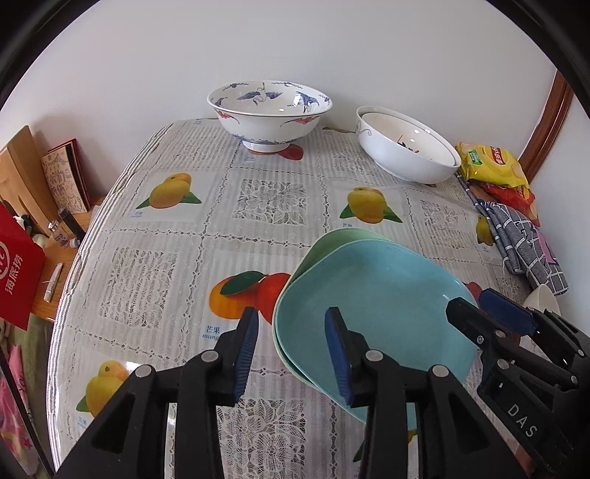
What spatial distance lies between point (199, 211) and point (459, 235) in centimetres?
35.9

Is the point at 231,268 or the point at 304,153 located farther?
the point at 304,153

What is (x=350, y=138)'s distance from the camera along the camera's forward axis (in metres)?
0.38

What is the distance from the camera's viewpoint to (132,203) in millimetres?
232

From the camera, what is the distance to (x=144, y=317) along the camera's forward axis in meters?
0.17

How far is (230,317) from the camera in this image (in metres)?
0.18

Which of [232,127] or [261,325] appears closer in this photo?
[261,325]

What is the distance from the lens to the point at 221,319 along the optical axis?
177 millimetres

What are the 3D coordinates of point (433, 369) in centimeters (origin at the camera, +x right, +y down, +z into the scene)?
(5.3, 4.2, 6.5)

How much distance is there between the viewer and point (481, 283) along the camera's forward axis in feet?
0.75

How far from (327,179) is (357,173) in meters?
0.06

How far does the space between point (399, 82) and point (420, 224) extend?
0.31 metres

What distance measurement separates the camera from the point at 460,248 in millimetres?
257

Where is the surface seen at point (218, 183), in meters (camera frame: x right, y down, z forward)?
(-0.091, -0.091, 0.262)

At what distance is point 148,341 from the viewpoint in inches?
6.11

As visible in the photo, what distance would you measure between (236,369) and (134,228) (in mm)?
222

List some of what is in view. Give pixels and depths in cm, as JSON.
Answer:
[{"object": "light blue plate", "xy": [379, 309], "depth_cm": 18.0}, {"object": "pale green plate", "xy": [343, 236], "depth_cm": 19.5}]

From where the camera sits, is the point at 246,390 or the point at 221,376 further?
the point at 246,390
